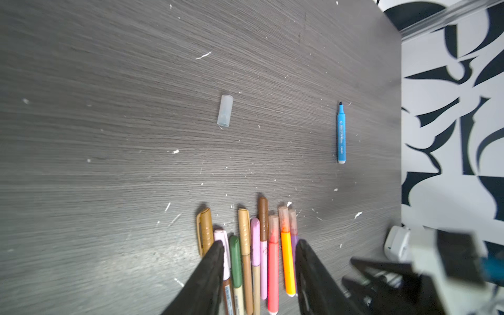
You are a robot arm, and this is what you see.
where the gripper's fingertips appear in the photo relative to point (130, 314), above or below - above
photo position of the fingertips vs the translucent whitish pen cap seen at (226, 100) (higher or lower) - lower
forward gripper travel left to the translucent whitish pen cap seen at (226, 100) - 16.7 cm
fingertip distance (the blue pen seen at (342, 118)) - 35.0 cm
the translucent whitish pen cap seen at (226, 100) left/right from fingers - 3.8 cm to the left
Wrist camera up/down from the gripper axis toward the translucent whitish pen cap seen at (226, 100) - up
